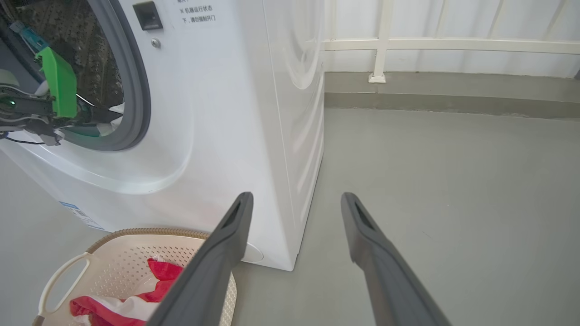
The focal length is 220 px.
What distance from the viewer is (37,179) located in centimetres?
46.1

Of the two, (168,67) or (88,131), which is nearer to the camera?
(168,67)

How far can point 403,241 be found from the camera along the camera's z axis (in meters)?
0.486

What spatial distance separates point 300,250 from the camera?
489 mm

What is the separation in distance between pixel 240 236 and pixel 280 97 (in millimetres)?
194

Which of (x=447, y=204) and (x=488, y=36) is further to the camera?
(x=488, y=36)

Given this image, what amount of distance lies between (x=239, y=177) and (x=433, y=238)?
1.528ft

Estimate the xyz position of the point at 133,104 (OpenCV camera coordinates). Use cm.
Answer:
(-17.7, -6.8, 25.6)

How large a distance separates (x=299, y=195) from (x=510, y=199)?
558 mm

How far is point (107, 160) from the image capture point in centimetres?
36.1

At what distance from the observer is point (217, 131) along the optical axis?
225 millimetres

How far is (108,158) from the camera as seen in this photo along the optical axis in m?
0.357

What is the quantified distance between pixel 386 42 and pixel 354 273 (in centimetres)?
81.8

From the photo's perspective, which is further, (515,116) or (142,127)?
(515,116)

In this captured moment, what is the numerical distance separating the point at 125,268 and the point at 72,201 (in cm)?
21.4

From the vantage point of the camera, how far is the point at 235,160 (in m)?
0.249

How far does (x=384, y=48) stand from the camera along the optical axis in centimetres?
84.4

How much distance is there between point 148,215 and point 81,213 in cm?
27.5

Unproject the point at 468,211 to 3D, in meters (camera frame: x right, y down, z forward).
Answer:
(0.445, 0.119, 0.523)

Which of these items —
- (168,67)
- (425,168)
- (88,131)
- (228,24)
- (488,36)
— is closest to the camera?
(228,24)

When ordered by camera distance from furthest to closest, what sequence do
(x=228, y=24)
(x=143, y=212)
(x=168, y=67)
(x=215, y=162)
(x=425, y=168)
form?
(x=425, y=168) → (x=143, y=212) → (x=215, y=162) → (x=168, y=67) → (x=228, y=24)

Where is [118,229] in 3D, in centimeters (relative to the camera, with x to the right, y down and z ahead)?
(-40.3, 16.1, 52.9)

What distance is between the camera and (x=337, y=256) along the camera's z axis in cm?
47.4
